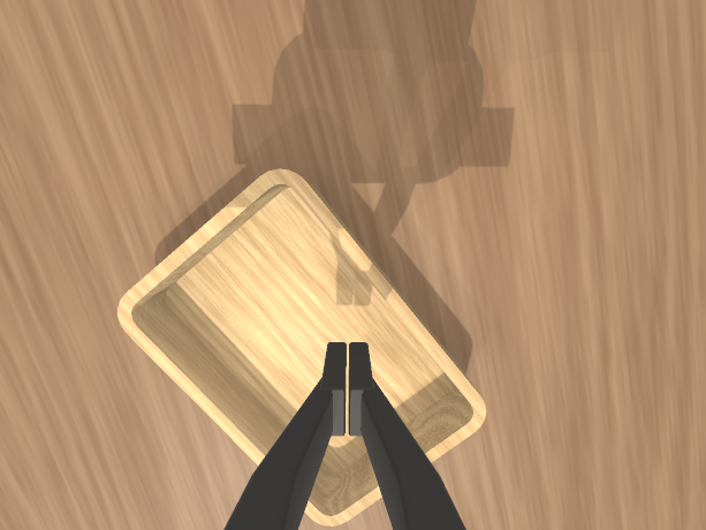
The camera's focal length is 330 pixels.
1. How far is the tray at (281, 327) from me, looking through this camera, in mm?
around 169 millimeters
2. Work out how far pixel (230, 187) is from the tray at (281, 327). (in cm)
around 7 centimeters
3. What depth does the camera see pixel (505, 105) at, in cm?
around 15 centimeters
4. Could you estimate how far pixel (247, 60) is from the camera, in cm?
around 15 centimeters
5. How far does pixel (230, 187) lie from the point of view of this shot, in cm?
around 16 centimeters
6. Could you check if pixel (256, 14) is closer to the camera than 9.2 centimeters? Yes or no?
no
